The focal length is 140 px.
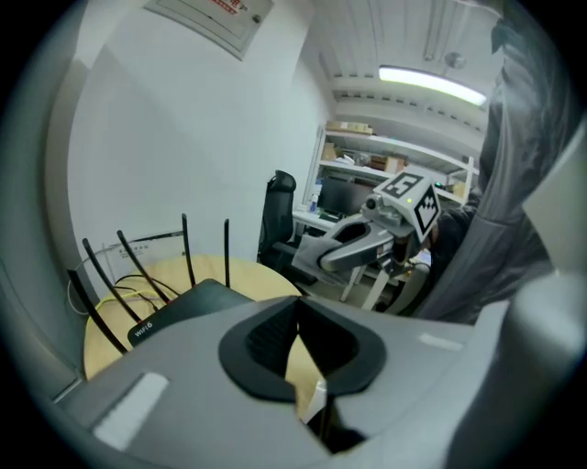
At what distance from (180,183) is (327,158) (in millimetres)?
1653

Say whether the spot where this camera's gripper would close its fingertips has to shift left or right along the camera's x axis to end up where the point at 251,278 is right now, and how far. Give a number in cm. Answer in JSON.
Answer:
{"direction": "left", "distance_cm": 14.9}

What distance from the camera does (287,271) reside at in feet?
3.06

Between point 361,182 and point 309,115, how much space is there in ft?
4.01

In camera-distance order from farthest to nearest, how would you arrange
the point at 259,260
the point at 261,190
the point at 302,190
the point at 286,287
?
the point at 302,190 → the point at 259,260 → the point at 261,190 → the point at 286,287

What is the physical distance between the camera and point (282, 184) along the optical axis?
1.05 m

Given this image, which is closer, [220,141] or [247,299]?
[247,299]

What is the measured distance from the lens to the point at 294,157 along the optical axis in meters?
1.18

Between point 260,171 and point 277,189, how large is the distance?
27.9 cm

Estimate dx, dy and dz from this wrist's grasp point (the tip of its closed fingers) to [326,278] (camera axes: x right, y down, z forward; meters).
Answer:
(0.037, 0.011, 0.079)

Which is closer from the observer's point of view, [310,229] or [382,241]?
[382,241]

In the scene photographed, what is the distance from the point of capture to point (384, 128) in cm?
161.6

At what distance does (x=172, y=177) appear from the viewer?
379mm

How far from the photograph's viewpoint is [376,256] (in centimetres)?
16.5

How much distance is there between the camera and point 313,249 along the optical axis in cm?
18.1

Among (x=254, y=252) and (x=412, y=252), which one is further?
(x=254, y=252)

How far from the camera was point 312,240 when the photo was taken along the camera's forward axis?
0.18 m

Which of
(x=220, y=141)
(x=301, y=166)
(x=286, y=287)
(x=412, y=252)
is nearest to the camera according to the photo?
(x=412, y=252)

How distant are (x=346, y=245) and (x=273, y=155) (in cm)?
90.6

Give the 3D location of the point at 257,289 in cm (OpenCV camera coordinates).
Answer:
(-11.2, 17.1, 39.3)

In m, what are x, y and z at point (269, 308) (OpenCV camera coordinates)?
(-0.017, 0.050, 0.085)

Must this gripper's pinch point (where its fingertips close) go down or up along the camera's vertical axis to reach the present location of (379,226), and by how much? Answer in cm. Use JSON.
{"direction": "up", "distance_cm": 6.3}

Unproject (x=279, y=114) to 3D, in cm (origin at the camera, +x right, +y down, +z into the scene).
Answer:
(-10.0, -79.3, 75.5)

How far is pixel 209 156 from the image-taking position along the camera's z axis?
1.563ft

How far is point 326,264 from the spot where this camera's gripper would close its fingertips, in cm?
7.3

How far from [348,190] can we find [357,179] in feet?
2.42

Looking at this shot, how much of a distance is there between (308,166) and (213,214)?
1382mm
